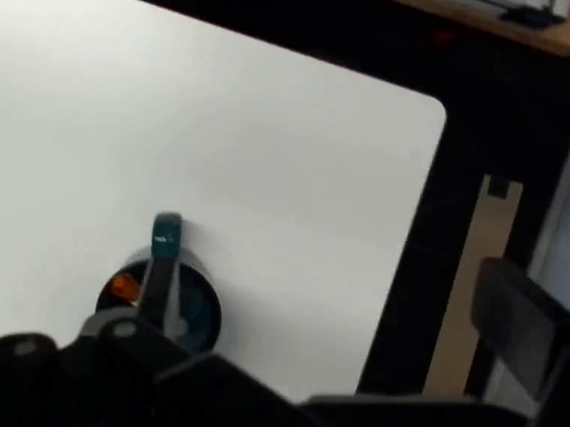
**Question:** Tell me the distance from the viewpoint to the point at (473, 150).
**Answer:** Approximately 144.7 cm

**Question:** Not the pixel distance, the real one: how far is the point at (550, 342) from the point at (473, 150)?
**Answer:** Approximately 138.8 cm

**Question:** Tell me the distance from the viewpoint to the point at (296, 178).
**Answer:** Approximately 54.6 cm

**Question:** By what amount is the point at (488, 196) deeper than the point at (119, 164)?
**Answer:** Approximately 95.0 cm

